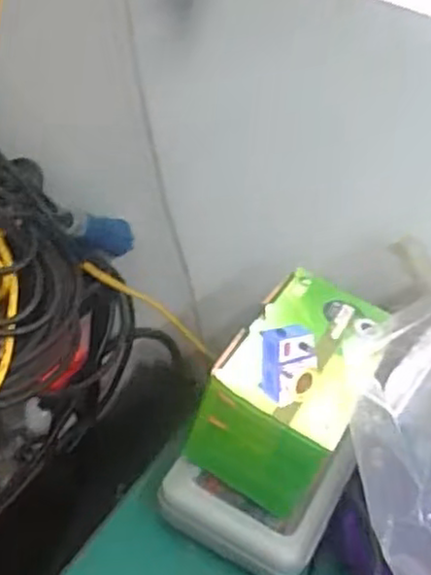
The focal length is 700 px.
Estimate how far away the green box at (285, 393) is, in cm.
60.2
